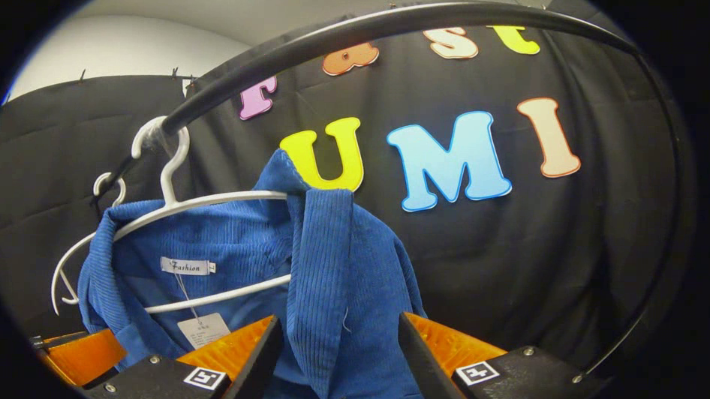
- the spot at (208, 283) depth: 18 centimeters.
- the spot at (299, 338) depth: 15 centimeters.
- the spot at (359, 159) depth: 83 centimeters.
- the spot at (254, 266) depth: 21 centimeters.
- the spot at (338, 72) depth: 82 centimeters.
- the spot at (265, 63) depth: 11 centimeters.
